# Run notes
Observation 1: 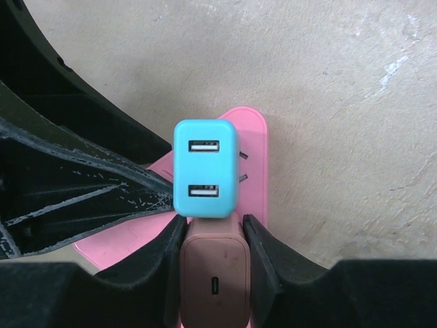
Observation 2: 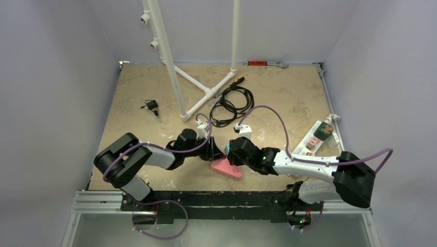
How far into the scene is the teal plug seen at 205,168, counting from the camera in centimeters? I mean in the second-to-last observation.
11.9 cm
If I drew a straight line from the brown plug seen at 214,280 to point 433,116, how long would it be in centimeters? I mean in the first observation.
15.0 cm
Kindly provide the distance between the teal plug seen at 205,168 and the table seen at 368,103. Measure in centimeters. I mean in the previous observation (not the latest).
11.4 cm
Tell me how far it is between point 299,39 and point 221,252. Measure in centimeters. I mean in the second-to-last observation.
13.6 cm
